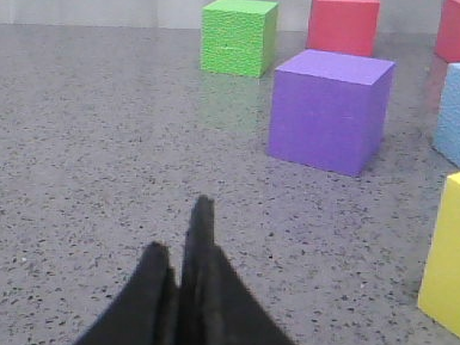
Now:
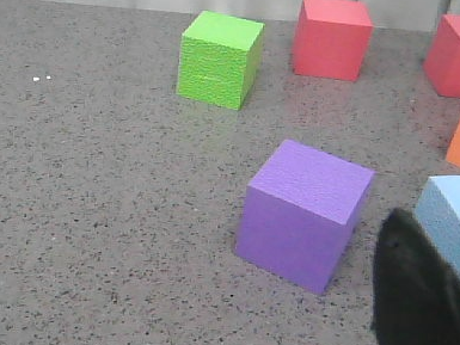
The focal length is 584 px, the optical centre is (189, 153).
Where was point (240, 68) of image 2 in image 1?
[259, 33]
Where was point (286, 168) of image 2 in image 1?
[310, 61]
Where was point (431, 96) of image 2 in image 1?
[445, 66]
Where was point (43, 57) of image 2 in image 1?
[74, 54]
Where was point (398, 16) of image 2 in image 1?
[404, 19]
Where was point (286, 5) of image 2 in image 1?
[296, 16]
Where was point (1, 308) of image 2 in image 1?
[43, 188]
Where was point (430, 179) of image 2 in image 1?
[450, 65]
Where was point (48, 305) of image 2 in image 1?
[88, 185]
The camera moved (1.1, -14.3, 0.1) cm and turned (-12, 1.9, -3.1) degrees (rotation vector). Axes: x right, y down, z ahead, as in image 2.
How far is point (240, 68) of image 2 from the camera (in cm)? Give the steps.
In image 1: (259, 33)
Lens distortion: small
Corrected for the turn = (259, 33) rotated by (12, -1.9, 3.1) degrees = (254, -98)
Shift in y = -98 - 68 = -166 px
Pixels from centre = -98 - 153 = -251 px
Depth = (focal length · move down - pixels from centre · move ahead) / shift = (584 · (-14.3) - (-251) · 0.1) / (-166) = (-8351.2 - (-25.1)) / (-166) = -8326.1 / (-166) = 50.2 cm
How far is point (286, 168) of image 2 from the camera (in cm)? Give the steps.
In image 1: (310, 61)
Lens distortion: small
Corrected for the turn = (310, 61) rotated by (12, -1.9, 3.1) degrees = (305, -63)
Shift in y = -63 - 168 = -231 px
Pixels from centre = -63 - 153 = -216 px
Depth = (focal length · move down - pixels from centre · move ahead) / shift = (584 · (-14.3) - (-216) · 0.1) / (-231) = (-8351.2 - (-21.6)) / (-231) = -8329.6 / (-231) = 36.1 cm
